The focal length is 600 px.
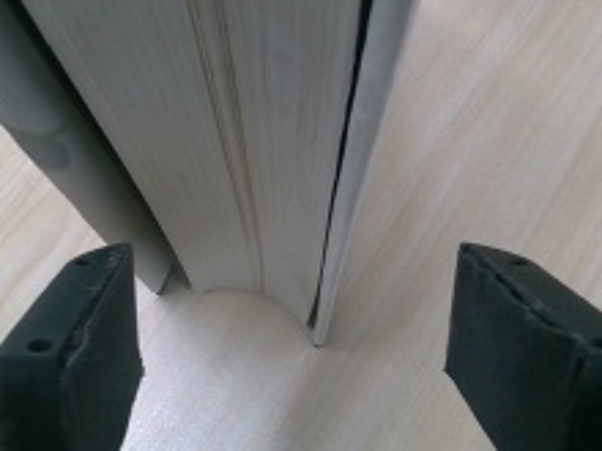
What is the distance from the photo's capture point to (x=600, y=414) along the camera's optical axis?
0.071m

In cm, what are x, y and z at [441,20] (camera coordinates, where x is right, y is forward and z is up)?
(5.1, 23.0, 7.6)

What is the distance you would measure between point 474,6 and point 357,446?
0.164 meters

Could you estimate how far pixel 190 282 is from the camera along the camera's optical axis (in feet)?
0.628

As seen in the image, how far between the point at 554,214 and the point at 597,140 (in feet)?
0.103

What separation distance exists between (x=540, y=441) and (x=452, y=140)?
5.73 inches

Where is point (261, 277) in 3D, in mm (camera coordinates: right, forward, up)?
(-12, 172, -15)

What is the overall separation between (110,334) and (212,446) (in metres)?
0.104

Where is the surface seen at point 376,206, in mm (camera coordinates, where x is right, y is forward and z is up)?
(24, 201, 6)

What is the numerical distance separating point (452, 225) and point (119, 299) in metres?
0.135

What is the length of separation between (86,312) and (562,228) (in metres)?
0.162

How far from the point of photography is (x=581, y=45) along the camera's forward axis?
0.222 m

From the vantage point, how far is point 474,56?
0.731ft

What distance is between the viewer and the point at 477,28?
0.227 metres

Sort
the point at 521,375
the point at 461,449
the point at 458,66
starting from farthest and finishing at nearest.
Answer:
1. the point at 458,66
2. the point at 461,449
3. the point at 521,375

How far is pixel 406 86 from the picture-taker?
21.9 centimetres

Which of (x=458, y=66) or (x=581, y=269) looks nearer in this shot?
(x=581, y=269)

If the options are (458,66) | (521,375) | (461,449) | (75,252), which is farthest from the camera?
(458,66)

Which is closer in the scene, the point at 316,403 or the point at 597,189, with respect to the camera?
the point at 316,403

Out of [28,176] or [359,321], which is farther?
[28,176]

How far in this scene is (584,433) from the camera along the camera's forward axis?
0.072 m

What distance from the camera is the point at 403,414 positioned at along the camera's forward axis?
174mm

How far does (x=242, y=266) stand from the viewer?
16.7 cm
